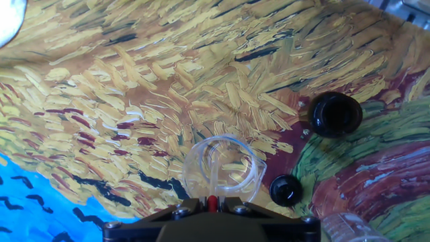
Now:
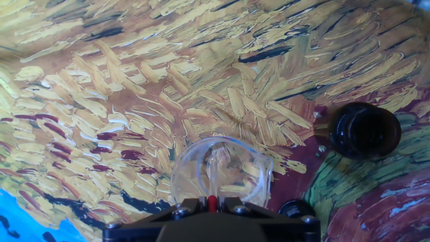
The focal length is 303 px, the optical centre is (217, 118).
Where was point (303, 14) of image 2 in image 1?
[288, 19]
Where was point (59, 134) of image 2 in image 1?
[84, 124]
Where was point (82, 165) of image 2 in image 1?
[105, 150]
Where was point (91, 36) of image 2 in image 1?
[110, 42]
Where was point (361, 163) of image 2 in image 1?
[339, 143]
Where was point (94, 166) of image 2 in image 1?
[115, 151]
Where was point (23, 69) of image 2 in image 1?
[52, 71]
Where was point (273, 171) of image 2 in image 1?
[266, 151]
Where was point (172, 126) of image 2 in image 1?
[180, 116]
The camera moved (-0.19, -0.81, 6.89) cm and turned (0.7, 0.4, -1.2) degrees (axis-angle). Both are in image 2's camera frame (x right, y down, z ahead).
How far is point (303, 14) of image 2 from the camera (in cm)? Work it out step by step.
In image 1: (288, 19)
Lens distortion: small
Corrected for the turn = (288, 19) rotated by (-0.7, -0.4, 1.2) degrees = (288, 25)
Shift in x = 288 - 303 = -15 px
Pixels from centre = 288 - 217 = 71 px
Depth = (focal length * move right - pixels from centre * move ahead) / shift = (303 * (-0.19) - 71 * 6.89) / (-15) = (-57.57 - 489.19) / (-15) = -546.76 / (-15) = 36.5 cm
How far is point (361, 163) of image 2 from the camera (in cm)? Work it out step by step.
In image 1: (339, 143)
Lens distortion: small
Corrected for the turn = (339, 143) rotated by (-0.7, -0.4, 1.2) degrees = (336, 149)
Shift in x = 336 - 361 = -25 px
Pixels from centre = 336 - 217 = 119 px
Depth = (focal length * move right - pixels from centre * move ahead) / shift = (303 * (-0.19) - 119 * 6.89) / (-25) = (-57.57 - 819.91) / (-25) = -877.48 / (-25) = 35.1 cm
